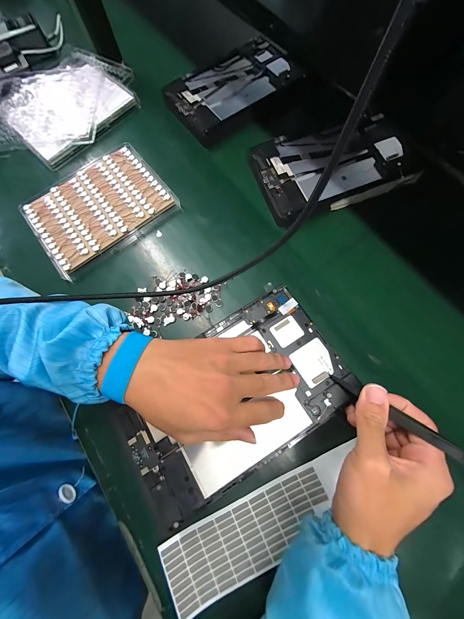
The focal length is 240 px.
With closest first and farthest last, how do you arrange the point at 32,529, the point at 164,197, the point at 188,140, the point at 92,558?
1. the point at 32,529
2. the point at 92,558
3. the point at 164,197
4. the point at 188,140

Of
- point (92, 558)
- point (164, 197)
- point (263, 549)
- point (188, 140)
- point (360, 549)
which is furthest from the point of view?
point (188, 140)

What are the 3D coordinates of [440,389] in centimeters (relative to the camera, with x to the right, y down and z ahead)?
(26.9, 10.3, 31.2)

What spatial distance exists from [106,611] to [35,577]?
0.272ft

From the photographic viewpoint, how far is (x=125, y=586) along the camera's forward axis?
10.09 inches

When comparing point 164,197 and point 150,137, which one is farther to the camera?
point 150,137

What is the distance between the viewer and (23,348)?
0.197 meters

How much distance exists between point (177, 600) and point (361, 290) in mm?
419

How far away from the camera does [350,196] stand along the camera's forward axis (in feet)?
1.259

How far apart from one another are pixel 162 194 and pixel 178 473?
0.386 metres

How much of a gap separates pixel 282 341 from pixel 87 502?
11.29 inches

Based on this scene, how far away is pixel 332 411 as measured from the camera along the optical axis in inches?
9.90

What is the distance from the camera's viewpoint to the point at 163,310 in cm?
35.2

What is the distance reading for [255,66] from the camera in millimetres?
480

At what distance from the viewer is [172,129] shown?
17.89 inches

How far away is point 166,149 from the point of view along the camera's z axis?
45.7cm

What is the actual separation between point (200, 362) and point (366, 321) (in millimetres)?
255

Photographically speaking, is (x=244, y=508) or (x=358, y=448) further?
(x=244, y=508)

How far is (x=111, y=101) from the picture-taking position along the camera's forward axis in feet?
1.492

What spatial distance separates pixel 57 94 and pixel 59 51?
208 mm

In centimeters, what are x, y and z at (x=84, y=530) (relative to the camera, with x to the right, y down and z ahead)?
(-14.8, 22.3, 24.4)

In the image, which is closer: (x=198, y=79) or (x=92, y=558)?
(x=92, y=558)

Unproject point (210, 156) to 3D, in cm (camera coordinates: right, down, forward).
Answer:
(-4.0, -27.7, 43.8)
